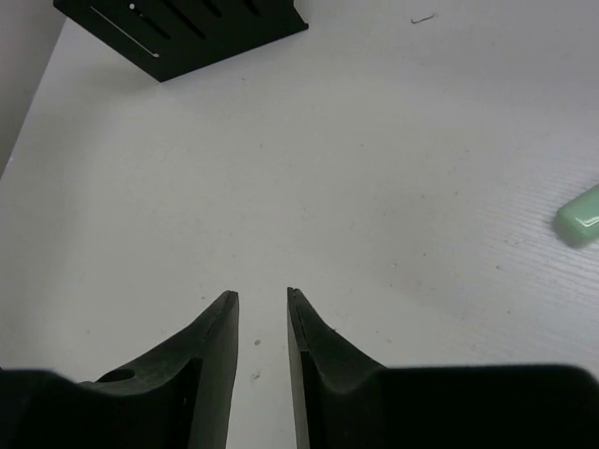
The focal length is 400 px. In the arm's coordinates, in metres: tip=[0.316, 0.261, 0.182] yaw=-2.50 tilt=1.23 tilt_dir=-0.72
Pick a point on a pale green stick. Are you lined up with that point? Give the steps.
Pale green stick: pixel (581, 215)
Spot straight below the gripper: (382, 330)
Gap right in the image ≈ 0.121 m
Gap up in the image ≈ 0.053 m
Image right, in the arm's axes = (cos(yaw), sin(yaw)) = (cos(-2.50), sin(-2.50)) = (-0.801, -0.598)
Image up, in the arm's axes = (-sin(yaw), cos(yaw)) = (0.598, -0.801)
Move = gap right * image right + gap up * image up = 0.121 * (-0.801, -0.598) + 0.053 * (0.598, -0.801) = (-0.065, -0.115) m
Target = tip + move = (0.316, 0.261) + (-0.065, -0.115) = (0.251, 0.146) m
Distance to move = sqrt((-0.065)^2 + (-0.115)^2) = 0.132 m
Lined up (within 0.02 m)? 0.132 >= 0.02, so no
